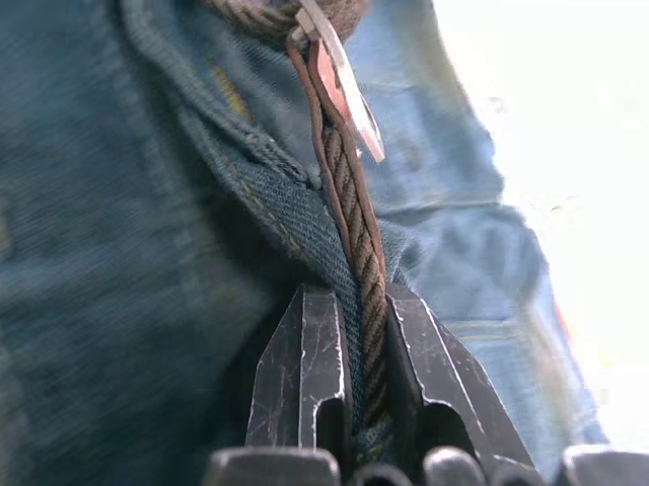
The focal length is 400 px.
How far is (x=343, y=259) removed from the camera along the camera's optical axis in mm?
84

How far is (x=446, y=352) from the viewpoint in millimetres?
69

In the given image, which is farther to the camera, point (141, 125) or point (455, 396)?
point (141, 125)

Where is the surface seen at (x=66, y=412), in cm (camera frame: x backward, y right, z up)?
(-7.5, -4.9, -3.2)

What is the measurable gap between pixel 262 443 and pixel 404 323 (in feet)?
0.108

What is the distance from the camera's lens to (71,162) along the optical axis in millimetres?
91

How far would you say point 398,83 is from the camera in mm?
248

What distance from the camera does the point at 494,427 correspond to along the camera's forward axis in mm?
58

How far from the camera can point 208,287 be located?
0.096 meters

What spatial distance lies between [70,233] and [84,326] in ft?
0.068

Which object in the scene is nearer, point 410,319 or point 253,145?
point 410,319

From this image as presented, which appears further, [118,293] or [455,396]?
[118,293]

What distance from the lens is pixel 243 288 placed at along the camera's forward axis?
9.3cm

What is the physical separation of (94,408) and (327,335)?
4.9 centimetres

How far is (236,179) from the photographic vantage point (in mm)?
93

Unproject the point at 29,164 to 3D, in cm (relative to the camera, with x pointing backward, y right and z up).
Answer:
(-8.7, -6.6, 1.8)

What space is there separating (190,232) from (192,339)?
0.081ft

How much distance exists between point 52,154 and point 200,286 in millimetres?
45

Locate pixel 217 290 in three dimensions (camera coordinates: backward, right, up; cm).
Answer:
(-9.5, -2.6, -1.1)

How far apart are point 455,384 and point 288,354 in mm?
27

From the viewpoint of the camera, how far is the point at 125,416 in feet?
0.259
